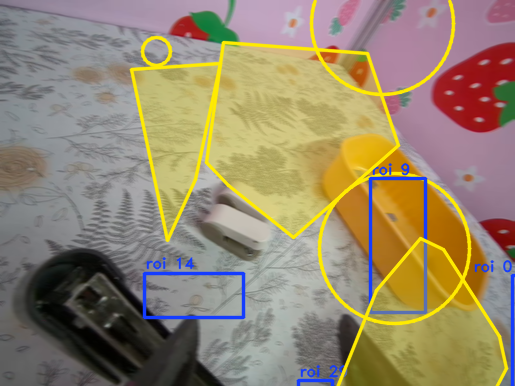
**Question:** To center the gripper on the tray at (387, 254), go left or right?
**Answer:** Right.

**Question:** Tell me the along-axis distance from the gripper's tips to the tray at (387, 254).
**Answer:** 15.3 centimeters.

